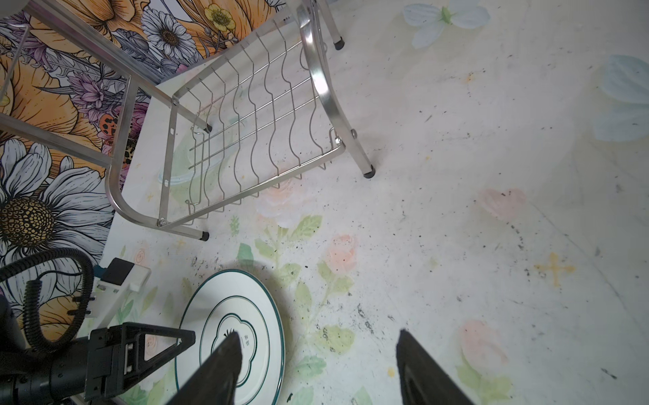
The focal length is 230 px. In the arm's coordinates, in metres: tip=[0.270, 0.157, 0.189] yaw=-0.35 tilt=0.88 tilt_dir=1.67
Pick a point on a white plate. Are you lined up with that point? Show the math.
White plate: pixel (231, 304)
Where the gripper would land if lowered straight down: (392, 309)
Error right in the image ≈ -0.238 m
Error up in the image ≈ -0.001 m
Image right, in the arm's axes = (cos(yaw), sin(yaw)) = (cos(-0.35), sin(-0.35)) = (0.939, -0.343)
Image up, in the arm's axes = (-sin(yaw), cos(yaw)) = (0.343, 0.939)
Move = error right * image right + error up * image up = -0.238 * (0.939, -0.343) + (-0.001) * (0.343, 0.939) = (-0.224, 0.081) m
Goal = tip + move = (0.270, 0.157) + (-0.224, 0.081) = (0.046, 0.238) m
Distance to move = sqrt((-0.224)^2 + 0.081^2) = 0.238 m
Lined up (within 0.02 m)? 0.238 >= 0.02, so no
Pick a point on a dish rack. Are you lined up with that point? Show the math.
Dish rack: pixel (260, 125)
Where the gripper would land if lowered straight down: (392, 309)
Error right in the image ≈ -0.208 m
Error up in the image ≈ 0.290 m
Image right, in the arm's axes = (cos(yaw), sin(yaw)) = (cos(-0.35), sin(-0.35)) = (0.939, -0.343)
Image up, in the arm's axes = (-sin(yaw), cos(yaw)) = (0.343, 0.939)
Move = error right * image right + error up * image up = -0.208 * (0.939, -0.343) + 0.290 * (0.343, 0.939) = (-0.096, 0.344) m
Goal = tip + move = (0.270, 0.157) + (-0.096, 0.344) = (0.174, 0.501) m
Distance to move = sqrt((-0.096)^2 + 0.344^2) = 0.357 m
Lined up (within 0.02 m)? 0.357 >= 0.02, so no
